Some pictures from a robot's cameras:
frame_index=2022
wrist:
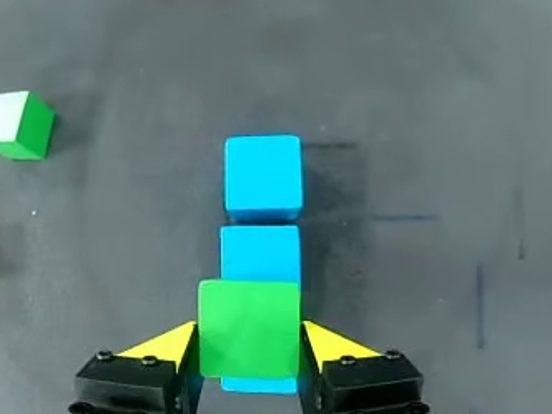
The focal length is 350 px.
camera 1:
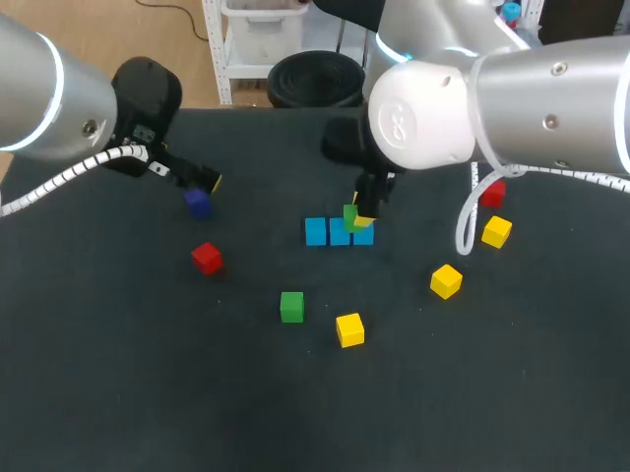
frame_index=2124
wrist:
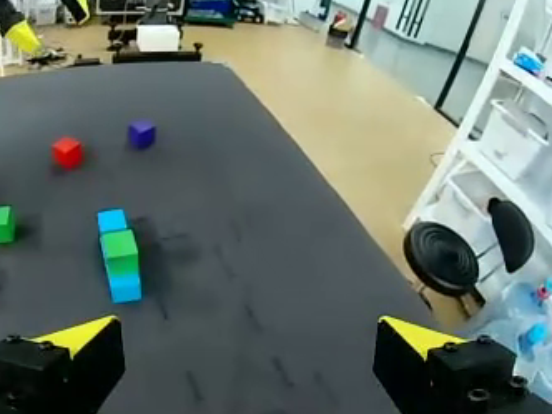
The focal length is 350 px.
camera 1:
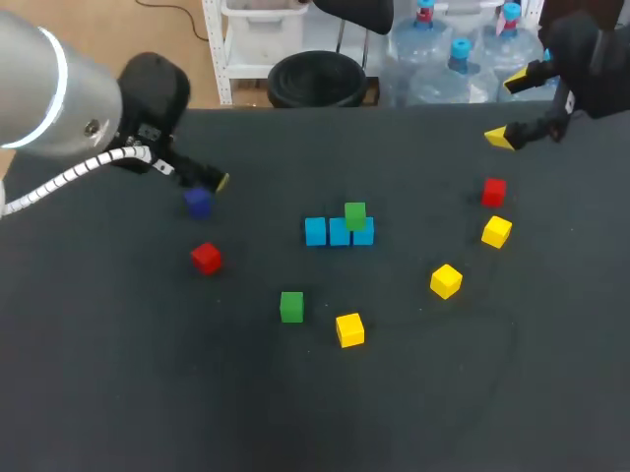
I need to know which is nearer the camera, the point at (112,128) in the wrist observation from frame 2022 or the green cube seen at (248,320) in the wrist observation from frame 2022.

The green cube seen at (248,320) in the wrist observation from frame 2022.

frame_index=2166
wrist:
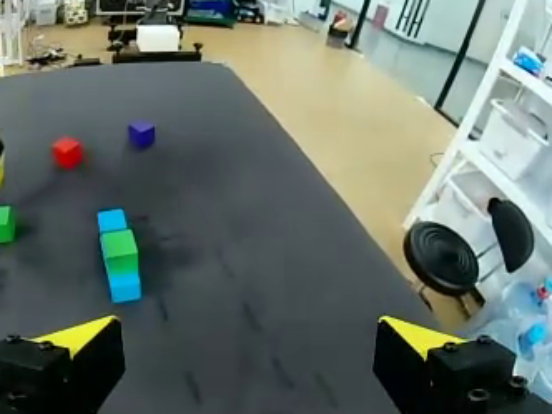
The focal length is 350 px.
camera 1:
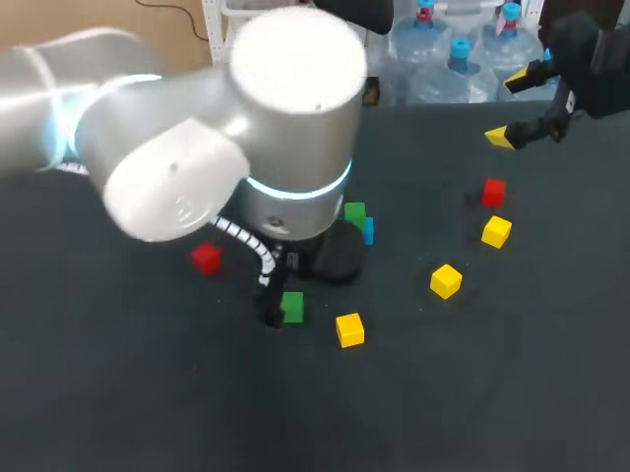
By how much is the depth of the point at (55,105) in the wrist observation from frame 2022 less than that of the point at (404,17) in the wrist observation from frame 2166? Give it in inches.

115.0 inches.

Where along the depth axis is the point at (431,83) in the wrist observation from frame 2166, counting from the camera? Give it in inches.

Approx. 121.4 inches.

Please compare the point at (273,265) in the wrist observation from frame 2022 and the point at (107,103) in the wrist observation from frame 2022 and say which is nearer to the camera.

The point at (273,265) in the wrist observation from frame 2022.

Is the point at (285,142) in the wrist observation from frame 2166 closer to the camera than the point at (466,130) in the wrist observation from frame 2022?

Nope.

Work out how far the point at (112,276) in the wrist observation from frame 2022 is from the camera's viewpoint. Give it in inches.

Approx. 6.1 inches.

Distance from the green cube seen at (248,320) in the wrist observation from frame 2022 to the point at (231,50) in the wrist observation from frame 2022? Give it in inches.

Approx. 5.8 inches.

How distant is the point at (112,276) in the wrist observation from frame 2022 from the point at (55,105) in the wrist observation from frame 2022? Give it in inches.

Approx. 4.3 inches.

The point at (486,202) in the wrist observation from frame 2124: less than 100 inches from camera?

Yep.

